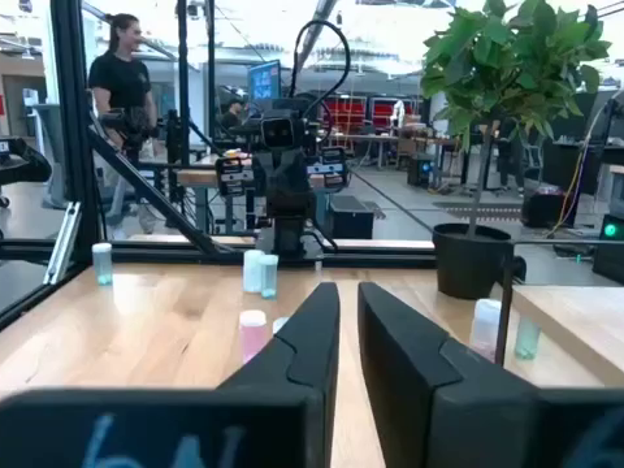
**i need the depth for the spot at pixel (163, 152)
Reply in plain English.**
That's 235 centimetres.

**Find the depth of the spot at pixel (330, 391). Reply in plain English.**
Looks like 7 centimetres.

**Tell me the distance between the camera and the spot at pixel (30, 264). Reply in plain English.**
About 81 centimetres from the camera.

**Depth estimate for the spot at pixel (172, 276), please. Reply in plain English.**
It's roughly 71 centimetres from the lens.

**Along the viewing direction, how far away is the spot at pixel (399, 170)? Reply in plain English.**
Roughly 562 centimetres.

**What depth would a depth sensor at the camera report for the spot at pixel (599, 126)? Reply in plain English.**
Roughly 378 centimetres.

